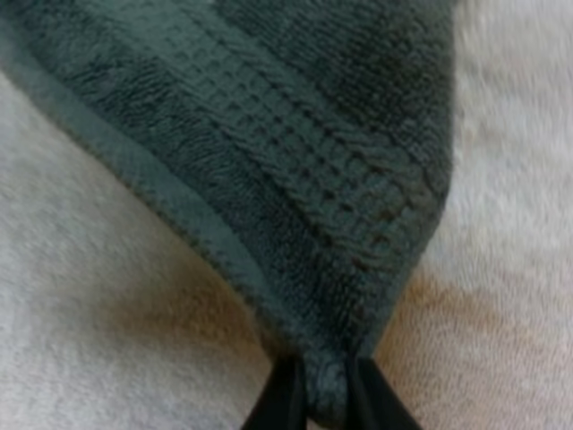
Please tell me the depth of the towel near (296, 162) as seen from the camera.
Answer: Approximately 6.1 inches.
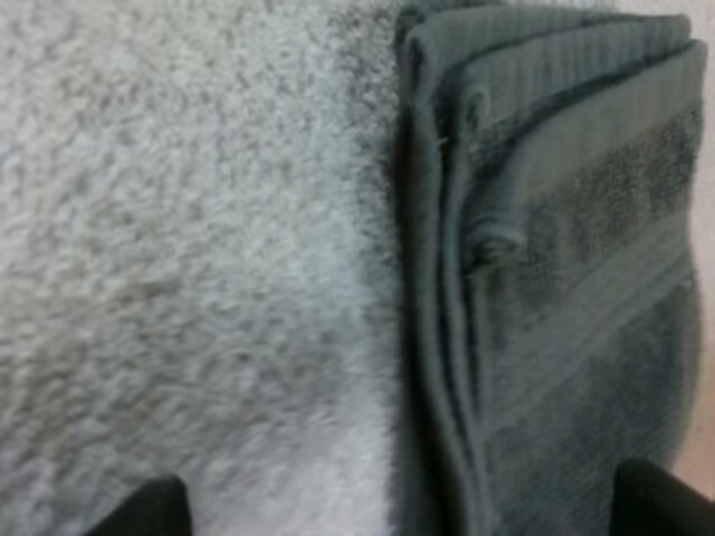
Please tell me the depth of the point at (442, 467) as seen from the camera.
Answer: Approximately 4.9 inches.
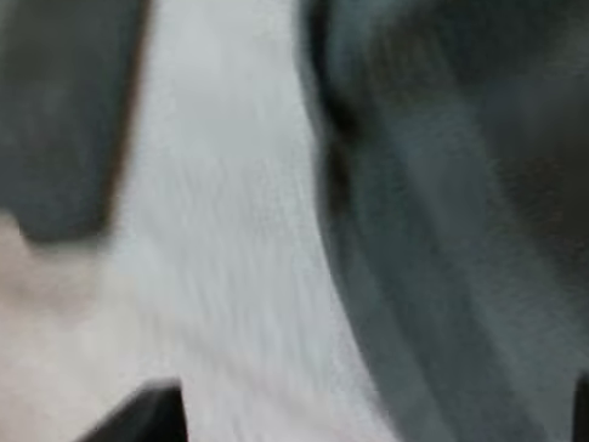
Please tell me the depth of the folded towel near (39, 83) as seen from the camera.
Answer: Approximately 12.0 inches.
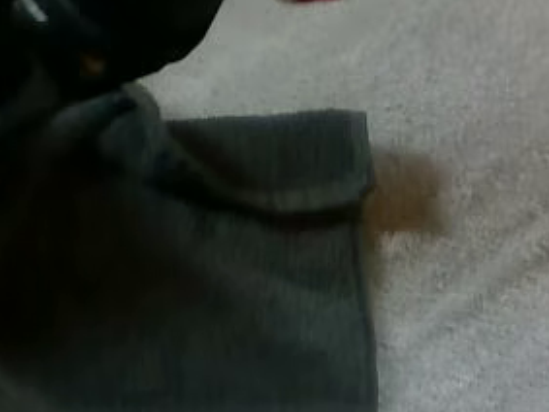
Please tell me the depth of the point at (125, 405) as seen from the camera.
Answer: Approximately 16.9 inches.
